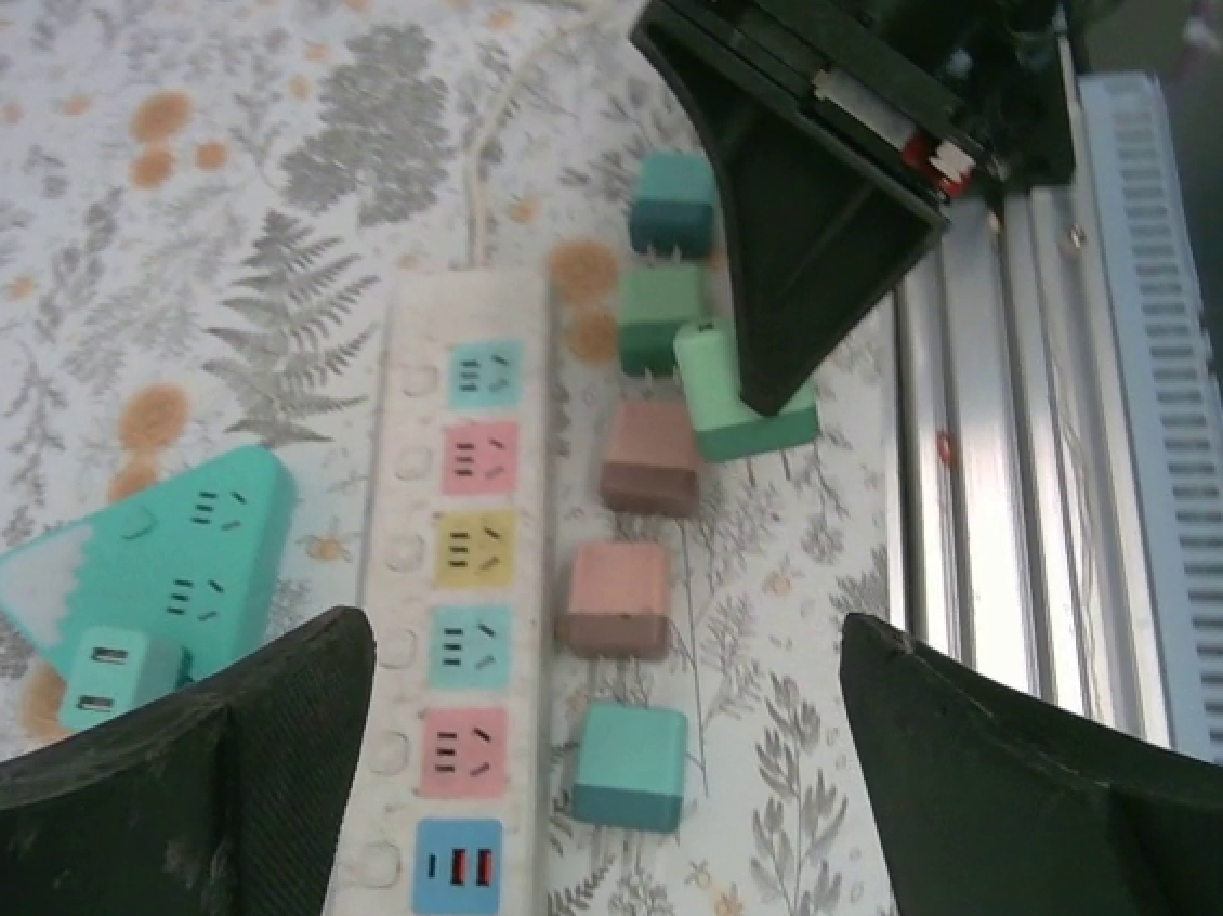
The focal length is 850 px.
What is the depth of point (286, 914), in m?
0.110
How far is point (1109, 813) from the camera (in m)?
0.069
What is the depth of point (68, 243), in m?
0.503
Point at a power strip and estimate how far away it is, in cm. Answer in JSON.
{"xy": [466, 596], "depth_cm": 35.4}
